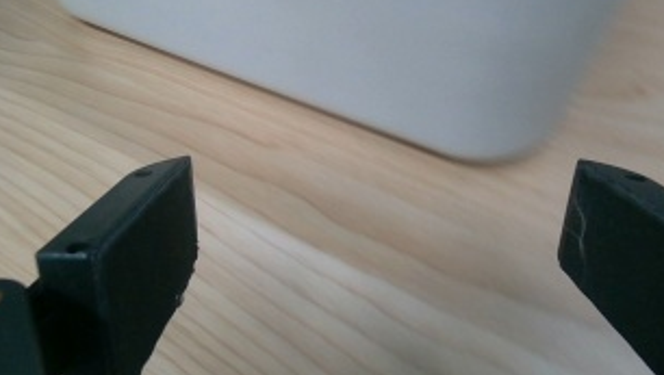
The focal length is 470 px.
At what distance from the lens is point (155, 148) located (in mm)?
193

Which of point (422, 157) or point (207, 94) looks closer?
point (422, 157)

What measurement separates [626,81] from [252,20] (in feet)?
0.51

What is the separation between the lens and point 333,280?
0.15 metres

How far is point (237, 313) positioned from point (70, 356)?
0.09 m

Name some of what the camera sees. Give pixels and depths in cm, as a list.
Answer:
- white plastic tub (350,24): 14.1 cm
- light wood-grain worktop (350,263): 15.8 cm

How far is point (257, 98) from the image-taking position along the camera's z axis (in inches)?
8.05

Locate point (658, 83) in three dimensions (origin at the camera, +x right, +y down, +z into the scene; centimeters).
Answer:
(13.6, -4.4, 19.4)

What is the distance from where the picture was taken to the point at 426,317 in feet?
0.48

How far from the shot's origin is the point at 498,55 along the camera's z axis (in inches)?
4.94

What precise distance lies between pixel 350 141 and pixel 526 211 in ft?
0.23

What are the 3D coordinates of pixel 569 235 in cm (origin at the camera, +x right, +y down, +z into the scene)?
(4.7, 0.9, 9.4)

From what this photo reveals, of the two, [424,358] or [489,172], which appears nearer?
[424,358]

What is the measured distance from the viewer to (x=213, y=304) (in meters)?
0.15

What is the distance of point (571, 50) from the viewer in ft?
0.40

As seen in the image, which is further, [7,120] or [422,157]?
[7,120]

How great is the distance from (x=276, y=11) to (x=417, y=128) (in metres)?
0.06

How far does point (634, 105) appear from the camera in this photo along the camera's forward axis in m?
0.19
